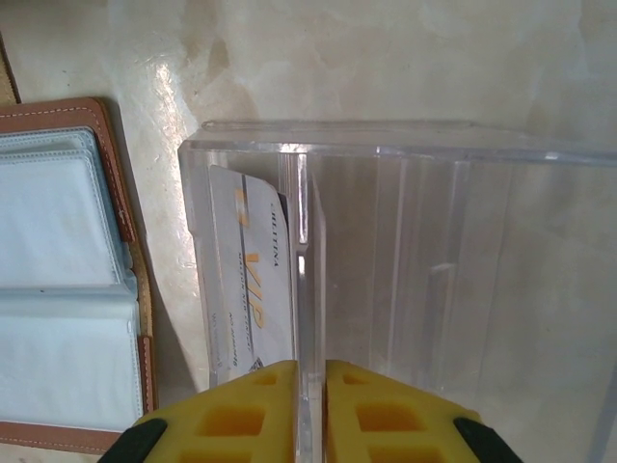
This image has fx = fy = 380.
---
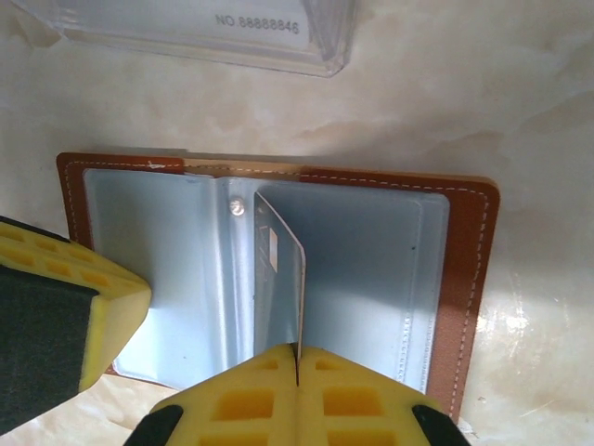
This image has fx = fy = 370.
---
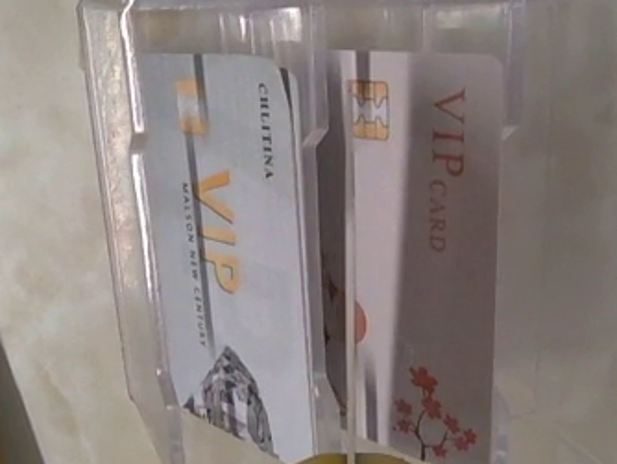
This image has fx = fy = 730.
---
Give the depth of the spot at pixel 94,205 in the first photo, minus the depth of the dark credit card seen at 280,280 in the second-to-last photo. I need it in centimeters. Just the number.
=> 2.9
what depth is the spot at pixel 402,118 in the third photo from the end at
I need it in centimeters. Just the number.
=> 12.4
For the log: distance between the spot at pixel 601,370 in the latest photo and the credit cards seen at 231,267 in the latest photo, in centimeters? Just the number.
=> 11.8
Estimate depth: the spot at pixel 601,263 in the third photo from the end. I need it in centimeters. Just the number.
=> 12.6
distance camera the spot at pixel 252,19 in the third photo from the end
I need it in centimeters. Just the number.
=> 12.3
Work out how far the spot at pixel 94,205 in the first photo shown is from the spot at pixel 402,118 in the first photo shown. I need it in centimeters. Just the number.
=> 12.1
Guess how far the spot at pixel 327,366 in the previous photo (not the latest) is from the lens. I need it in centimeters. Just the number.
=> 7.9
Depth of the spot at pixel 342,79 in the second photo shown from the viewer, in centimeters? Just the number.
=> 10.9
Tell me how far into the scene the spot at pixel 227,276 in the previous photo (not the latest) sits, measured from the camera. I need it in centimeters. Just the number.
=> 12.8
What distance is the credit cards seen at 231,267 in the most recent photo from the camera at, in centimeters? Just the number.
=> 15.0
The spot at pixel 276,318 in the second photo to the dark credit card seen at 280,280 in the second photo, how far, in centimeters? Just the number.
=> 1.4
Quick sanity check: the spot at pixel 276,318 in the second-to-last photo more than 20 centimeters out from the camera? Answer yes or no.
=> no
